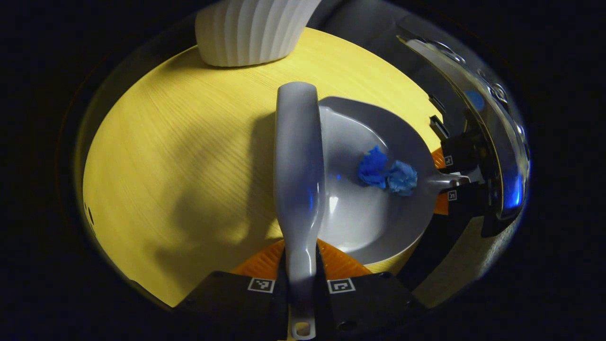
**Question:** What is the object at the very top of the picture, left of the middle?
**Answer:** A white ribbed container

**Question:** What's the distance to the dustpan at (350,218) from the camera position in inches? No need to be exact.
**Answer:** 6 in

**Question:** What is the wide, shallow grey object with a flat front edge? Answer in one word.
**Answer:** Dustpan

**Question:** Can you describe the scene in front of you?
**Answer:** I'm looking down at a yellow wood-grain surface with a grey dustpan on it, and two crumpled blue scraps are lying in the pan. A long grey handled tool is between my gripper's fingers, and a white ribbed container stands farther back.

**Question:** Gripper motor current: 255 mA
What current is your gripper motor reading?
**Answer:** My gripper motor current reads 255 mA.

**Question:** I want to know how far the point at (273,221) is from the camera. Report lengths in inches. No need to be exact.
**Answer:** 6 in

